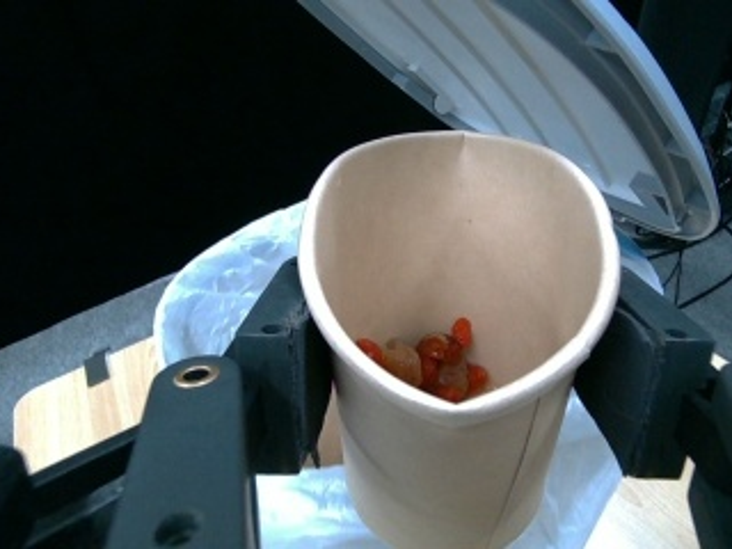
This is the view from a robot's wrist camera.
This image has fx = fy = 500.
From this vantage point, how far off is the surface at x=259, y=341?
7.4cm

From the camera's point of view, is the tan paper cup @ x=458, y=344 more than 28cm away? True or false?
false

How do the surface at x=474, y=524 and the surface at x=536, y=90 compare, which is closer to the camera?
the surface at x=474, y=524

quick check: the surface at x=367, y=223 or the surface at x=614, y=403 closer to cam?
the surface at x=614, y=403

